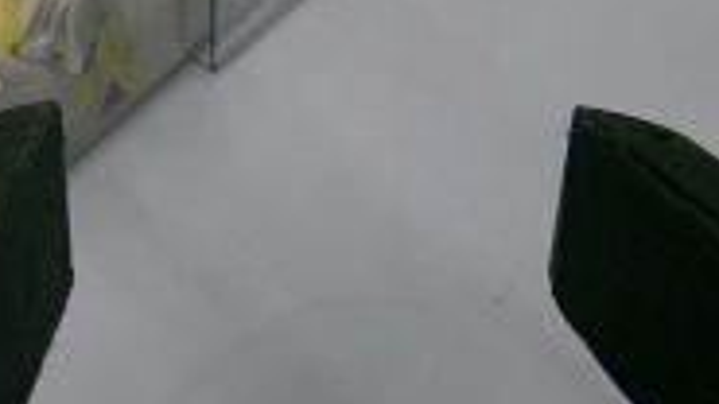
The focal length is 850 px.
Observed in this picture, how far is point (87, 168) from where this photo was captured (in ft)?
0.735

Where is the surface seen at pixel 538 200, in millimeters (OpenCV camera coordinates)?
(48, -1, 242)

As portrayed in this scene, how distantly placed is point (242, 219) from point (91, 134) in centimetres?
4.7

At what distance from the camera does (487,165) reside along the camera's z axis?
9.63 inches

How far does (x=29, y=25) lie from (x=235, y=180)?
0.070m

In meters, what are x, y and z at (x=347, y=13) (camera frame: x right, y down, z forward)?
(-0.004, -0.060, 0.265)

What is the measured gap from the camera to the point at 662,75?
0.271m

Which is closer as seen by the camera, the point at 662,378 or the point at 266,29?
the point at 662,378

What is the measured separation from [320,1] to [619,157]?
0.615ft

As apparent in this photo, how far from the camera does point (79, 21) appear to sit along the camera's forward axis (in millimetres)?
190

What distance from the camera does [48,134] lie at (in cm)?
8.9

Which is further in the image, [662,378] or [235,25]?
[235,25]

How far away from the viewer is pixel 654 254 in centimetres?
8.7

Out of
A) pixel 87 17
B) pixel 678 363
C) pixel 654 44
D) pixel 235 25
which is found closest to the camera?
pixel 678 363

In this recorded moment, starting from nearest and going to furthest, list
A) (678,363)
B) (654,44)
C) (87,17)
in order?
(678,363) → (87,17) → (654,44)

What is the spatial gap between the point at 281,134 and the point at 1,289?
0.167 metres

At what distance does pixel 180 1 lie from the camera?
0.706 ft

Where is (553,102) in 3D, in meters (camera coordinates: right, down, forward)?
(0.056, -0.030, 0.259)

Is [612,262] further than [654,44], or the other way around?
[654,44]

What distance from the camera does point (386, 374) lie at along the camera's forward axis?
0.210 metres

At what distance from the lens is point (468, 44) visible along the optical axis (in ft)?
0.872

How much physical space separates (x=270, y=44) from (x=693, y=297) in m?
0.190

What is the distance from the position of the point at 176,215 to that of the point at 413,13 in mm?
103
